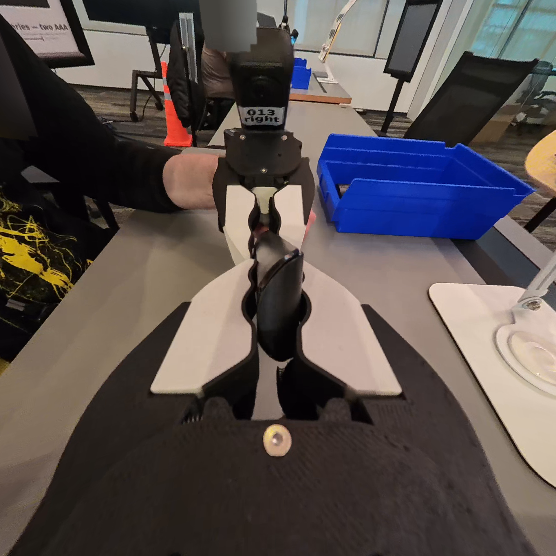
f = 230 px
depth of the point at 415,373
The depth is 6.8 centimeters.
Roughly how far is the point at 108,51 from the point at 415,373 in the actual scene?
They're about 566.0 centimeters apart.
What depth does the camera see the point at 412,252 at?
Looks like 39.3 centimeters.
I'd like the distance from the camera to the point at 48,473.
It's roughly 17.4 centimeters from the lens.
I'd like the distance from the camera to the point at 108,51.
About 360.1 centimeters from the camera.
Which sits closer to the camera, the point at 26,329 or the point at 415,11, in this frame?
The point at 26,329 is closer to the camera.
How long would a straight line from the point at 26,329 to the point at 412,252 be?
It comes to 52.4 centimeters.
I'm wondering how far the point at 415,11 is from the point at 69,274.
Straight line: 200.3 centimeters.
